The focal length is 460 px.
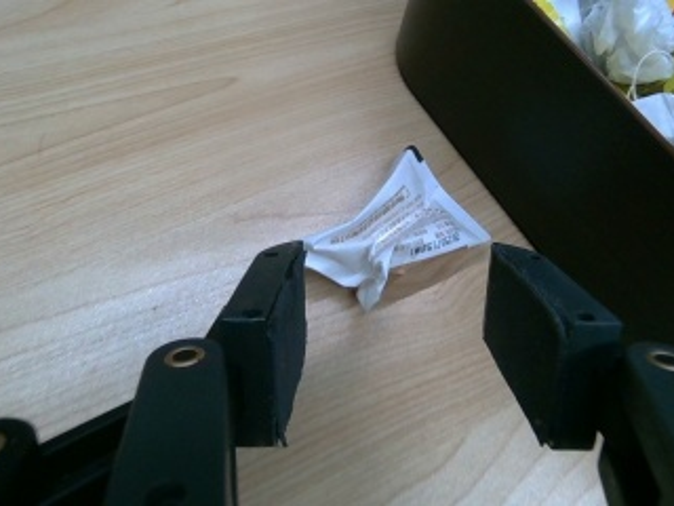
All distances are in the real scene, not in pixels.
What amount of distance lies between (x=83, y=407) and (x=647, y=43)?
202 mm

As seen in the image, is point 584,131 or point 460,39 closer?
point 584,131

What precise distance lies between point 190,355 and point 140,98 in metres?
0.131

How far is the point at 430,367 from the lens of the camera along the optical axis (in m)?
0.142

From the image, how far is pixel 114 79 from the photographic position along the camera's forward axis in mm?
170

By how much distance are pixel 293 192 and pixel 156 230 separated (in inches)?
1.83

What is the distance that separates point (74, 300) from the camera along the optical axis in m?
0.135

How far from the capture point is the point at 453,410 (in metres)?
0.137

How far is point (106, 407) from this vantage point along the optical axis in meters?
0.125

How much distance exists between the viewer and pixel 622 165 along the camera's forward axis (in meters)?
0.121

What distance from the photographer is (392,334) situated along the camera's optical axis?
14.5 centimetres

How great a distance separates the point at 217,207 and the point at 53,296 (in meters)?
0.054

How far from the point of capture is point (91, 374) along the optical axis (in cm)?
12.8

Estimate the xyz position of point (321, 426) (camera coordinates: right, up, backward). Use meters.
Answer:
(-0.004, -0.050, -0.130)

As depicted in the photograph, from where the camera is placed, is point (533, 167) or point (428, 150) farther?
point (428, 150)

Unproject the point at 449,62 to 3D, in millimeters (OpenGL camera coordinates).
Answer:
(40, 68, -162)

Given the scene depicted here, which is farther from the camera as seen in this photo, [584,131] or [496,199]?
[496,199]

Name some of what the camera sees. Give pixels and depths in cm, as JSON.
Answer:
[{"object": "crumpled white sachet", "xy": [394, 230], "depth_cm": 14.2}]
